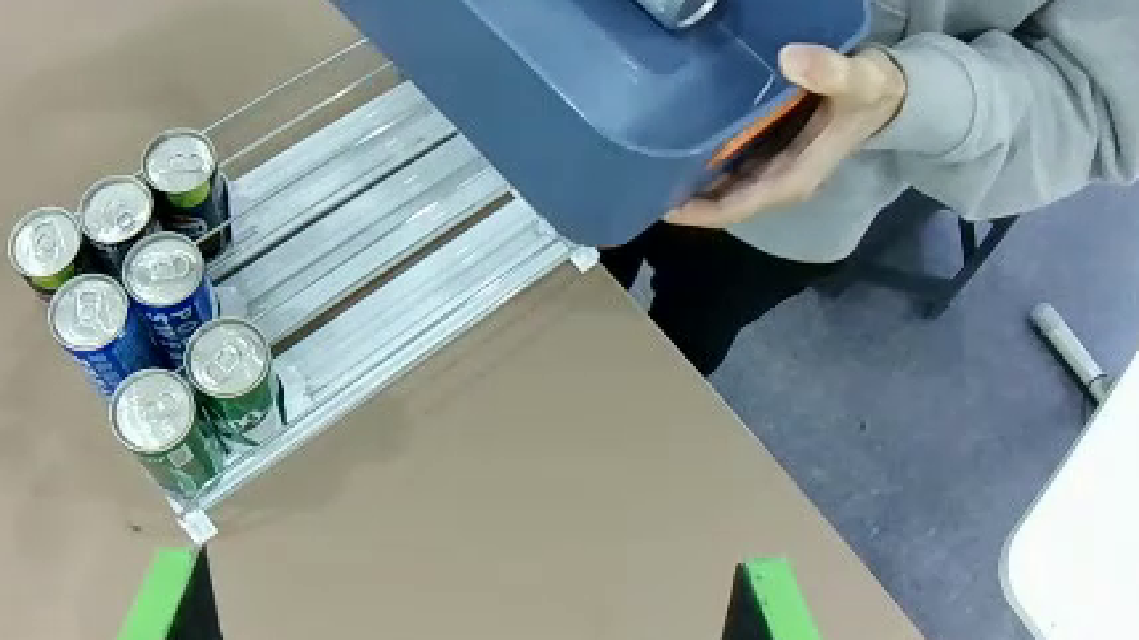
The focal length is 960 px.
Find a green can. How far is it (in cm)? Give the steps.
Position in the image: (152, 407)
Opposite edges: (138, 457), (195, 405)
Span in pixels = sqrt((195 - 138)**2 + (457 - 405)**2) = 77 px
Real span ~ 4.6 cm
Distance = focal length * real span / span in pixels = 960 * 4.6 / 77 = 57.4 cm
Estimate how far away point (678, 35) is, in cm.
54.5
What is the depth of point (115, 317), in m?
0.560
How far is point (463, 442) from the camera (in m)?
0.693
